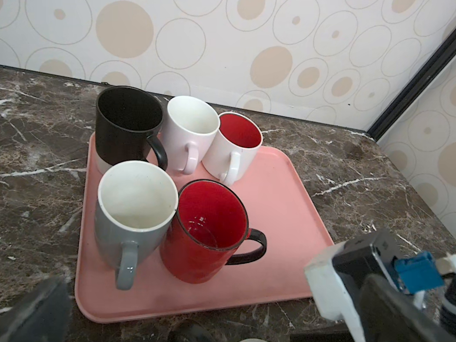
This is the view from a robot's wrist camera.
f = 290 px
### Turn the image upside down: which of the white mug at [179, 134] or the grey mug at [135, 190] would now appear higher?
the grey mug

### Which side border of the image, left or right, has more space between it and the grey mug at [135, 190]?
right

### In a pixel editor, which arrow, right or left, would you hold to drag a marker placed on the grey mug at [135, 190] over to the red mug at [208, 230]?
right

